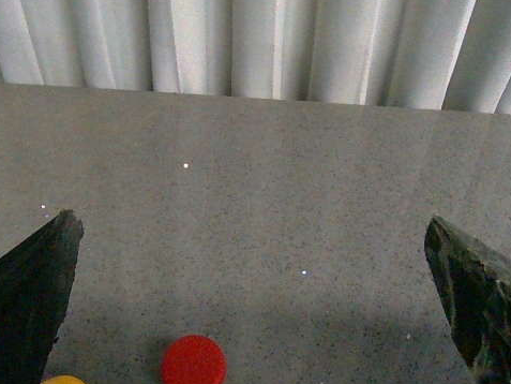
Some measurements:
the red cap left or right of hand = Left
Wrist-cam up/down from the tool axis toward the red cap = Down
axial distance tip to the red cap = 0.07 m
